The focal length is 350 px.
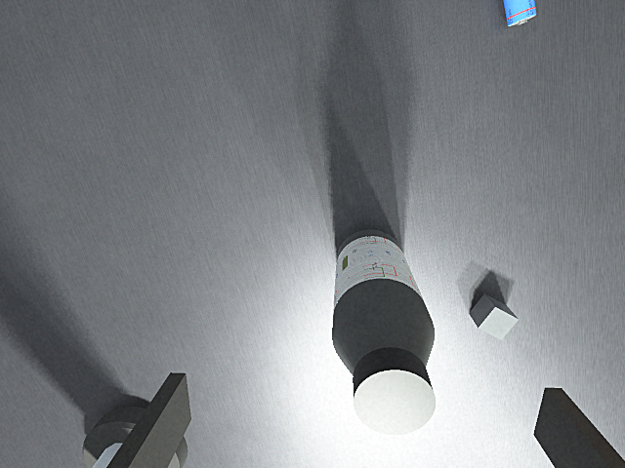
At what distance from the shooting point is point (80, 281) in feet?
0.932

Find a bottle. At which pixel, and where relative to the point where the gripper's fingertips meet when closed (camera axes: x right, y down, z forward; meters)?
(383, 333), offset (0.014, -0.012, 0.032)

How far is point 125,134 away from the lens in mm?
244

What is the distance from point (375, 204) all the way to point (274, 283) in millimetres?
97

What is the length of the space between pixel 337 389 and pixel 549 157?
23.7 cm

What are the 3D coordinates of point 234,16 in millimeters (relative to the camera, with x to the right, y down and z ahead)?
(-48, -134, 215)

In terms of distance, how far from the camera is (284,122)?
9.12 inches

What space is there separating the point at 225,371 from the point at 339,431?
11.5cm

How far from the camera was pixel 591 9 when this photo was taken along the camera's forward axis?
197 millimetres

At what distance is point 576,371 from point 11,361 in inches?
18.85

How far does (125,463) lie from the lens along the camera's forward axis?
81mm

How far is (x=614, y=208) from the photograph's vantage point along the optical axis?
0.229 metres

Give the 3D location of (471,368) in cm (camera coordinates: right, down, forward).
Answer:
(12.7, 10.8, 27.7)

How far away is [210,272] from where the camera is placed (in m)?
0.271

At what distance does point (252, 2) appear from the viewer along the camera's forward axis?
21.2cm

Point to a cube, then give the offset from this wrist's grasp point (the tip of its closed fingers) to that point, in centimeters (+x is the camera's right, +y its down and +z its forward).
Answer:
(493,317), offset (11.1, 0.5, 13.0)
